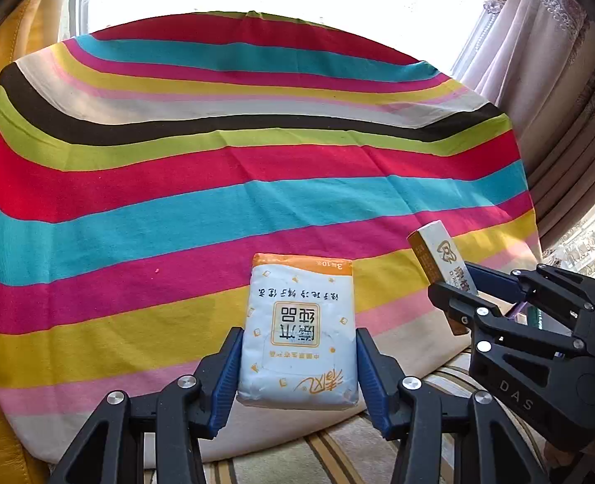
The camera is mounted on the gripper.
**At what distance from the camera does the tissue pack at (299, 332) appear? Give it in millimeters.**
approx. 101 mm

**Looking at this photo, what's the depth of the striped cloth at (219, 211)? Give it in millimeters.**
approx. 218 mm

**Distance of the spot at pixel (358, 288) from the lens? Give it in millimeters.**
approx. 205 mm

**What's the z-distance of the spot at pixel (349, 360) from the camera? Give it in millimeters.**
approx. 95 mm

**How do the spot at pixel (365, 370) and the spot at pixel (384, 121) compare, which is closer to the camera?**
the spot at pixel (365, 370)

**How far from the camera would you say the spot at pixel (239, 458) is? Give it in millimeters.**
approx. 114 mm

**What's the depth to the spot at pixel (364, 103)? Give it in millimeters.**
approx. 468 mm

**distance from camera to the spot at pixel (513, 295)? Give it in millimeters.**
approx. 118 mm

